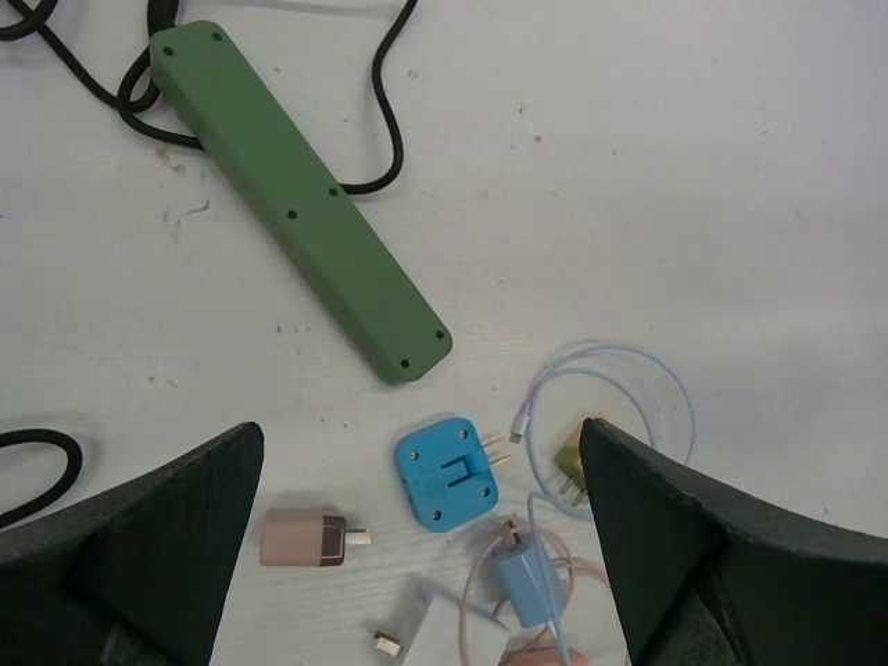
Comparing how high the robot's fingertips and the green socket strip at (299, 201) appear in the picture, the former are lower.
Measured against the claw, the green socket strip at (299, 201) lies left.
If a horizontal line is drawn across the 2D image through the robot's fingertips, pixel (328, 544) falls below it.
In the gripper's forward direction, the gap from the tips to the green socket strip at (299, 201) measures 0.193 meters.
